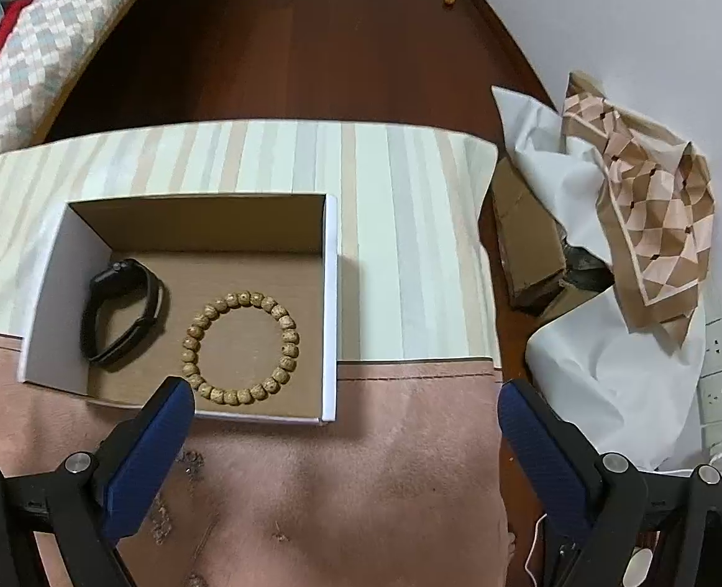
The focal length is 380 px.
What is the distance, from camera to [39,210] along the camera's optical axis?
10.19 inches

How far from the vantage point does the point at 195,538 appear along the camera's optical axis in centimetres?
19.2

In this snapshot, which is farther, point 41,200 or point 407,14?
point 407,14

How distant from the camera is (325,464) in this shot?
0.722ft

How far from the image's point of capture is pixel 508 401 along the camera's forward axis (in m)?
0.103

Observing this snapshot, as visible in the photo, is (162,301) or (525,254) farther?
(525,254)

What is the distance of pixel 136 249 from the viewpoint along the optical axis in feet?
0.819

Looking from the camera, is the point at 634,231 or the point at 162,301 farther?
the point at 634,231

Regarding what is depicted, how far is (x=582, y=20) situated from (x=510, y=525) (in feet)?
3.770

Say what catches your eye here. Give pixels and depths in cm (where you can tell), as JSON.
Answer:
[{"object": "patterned cloth", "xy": [647, 199], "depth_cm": 50.3}, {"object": "striped mat", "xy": [411, 237], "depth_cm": 28.0}, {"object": "wooden bead bracelet", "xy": [243, 346]}, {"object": "black wristband", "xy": [122, 311], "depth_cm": 23.8}, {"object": "open cardboard box", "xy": [56, 286], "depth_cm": 18.3}]

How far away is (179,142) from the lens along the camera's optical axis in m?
0.295

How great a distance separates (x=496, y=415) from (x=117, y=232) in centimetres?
29.0

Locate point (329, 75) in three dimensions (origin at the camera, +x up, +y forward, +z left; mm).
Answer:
(620, 965, 87)

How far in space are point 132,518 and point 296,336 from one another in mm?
180

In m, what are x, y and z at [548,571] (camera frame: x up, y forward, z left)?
(-0.550, 0.539, -0.373)

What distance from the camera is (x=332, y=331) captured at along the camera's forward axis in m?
0.176

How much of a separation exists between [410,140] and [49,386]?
13.17 inches

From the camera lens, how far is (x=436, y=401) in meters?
0.239
